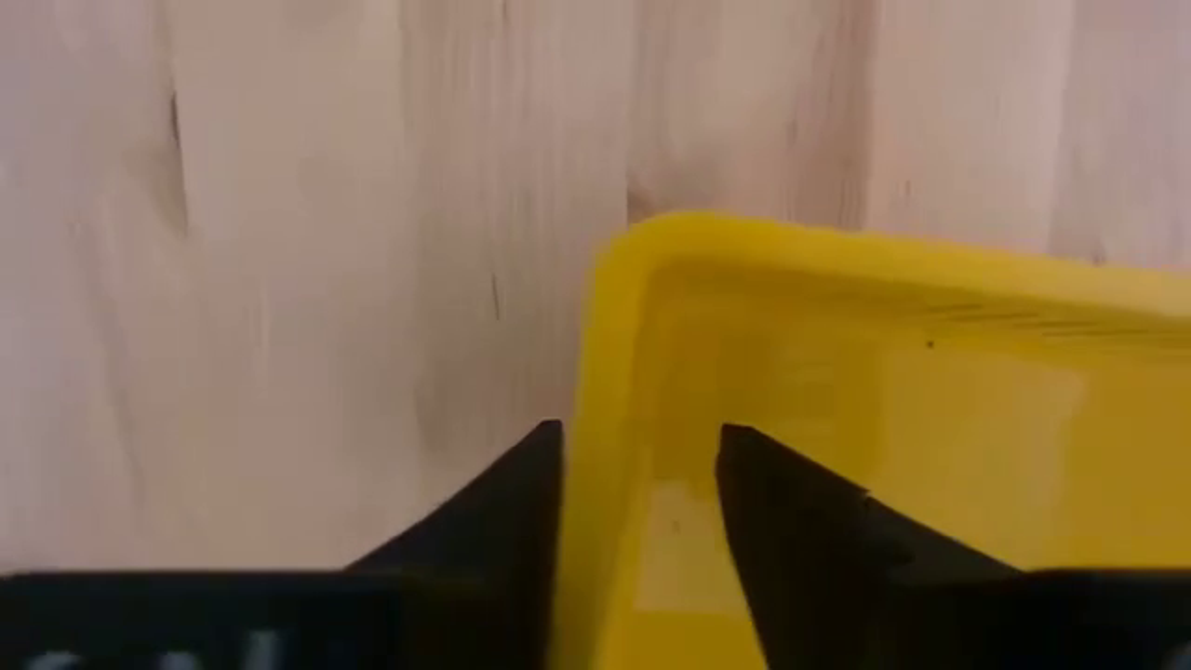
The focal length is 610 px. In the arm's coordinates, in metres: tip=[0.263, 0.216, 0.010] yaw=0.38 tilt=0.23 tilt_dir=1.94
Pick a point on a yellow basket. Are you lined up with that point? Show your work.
Yellow basket: pixel (970, 373)
Going straight down, the gripper lands at: (644, 416)
Error right in the image ≈ 0.069 m
Error up in the image ≈ 0.009 m
Image right, in the arm's axes = (cos(yaw), sin(yaw)) = (cos(0.38), sin(0.38)) = (0.929, 0.371)
Image up, in the arm's axes = (-sin(yaw), cos(yaw)) = (-0.371, 0.929)
Move = error right × image right + error up × image up = 0.069 × (0.929, 0.371) + 0.009 × (-0.371, 0.929) = (0.061, 0.034) m
Target = tip + move = (0.263, 0.216) + (0.061, 0.034) = (0.324, 0.250) m
Distance to move = √(0.061² + 0.034²) = 0.070 m
Lined up (within 0.02 m)? 0.070 ≥ 0.02, so no
